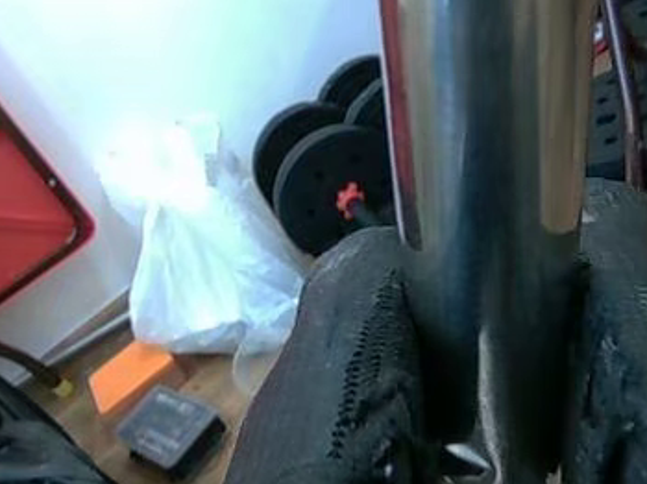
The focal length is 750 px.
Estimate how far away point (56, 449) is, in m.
0.668
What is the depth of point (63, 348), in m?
1.209
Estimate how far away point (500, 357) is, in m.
0.073
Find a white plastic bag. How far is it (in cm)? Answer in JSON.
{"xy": [219, 274], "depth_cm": 104.0}
